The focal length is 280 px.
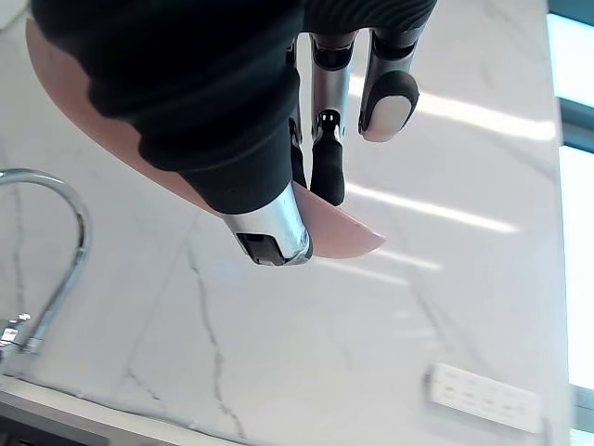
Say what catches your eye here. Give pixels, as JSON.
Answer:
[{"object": "marble wall", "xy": [418, 280]}]

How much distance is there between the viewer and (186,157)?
0.173 feet

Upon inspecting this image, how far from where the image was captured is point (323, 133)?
0.513 ft

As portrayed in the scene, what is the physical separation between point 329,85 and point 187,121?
0.392 feet

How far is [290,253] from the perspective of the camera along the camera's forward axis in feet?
0.343

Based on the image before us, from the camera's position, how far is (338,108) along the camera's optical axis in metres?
0.155

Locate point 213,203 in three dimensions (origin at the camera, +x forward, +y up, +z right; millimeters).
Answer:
(71, 8, -19)

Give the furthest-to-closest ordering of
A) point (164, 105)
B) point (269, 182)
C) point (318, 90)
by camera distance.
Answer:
point (318, 90) → point (269, 182) → point (164, 105)

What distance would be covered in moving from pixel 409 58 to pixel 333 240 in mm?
84

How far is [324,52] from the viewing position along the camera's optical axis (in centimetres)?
13.3

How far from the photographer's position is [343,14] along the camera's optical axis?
73 mm

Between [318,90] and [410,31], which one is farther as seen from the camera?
[318,90]

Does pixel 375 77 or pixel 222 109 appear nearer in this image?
pixel 222 109

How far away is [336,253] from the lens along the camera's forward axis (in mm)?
131

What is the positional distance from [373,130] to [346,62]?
0.122ft

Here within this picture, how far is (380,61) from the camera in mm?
119

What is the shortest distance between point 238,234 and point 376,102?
8.5 centimetres

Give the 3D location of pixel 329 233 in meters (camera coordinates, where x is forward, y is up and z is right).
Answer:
(0.123, 0.000, 0.017)
